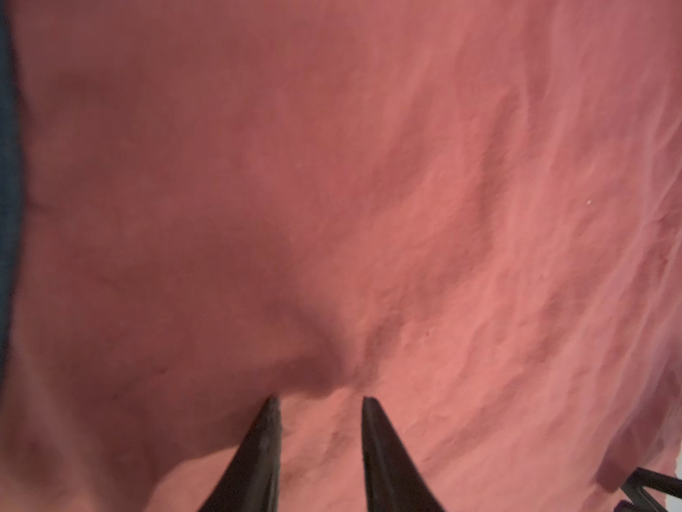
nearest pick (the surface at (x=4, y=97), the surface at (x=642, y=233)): the surface at (x=4, y=97)
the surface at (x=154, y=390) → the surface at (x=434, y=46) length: 125 mm
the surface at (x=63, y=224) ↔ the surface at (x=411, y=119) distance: 95 mm
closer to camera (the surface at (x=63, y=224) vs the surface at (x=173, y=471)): the surface at (x=63, y=224)
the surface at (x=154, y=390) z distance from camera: 79 mm
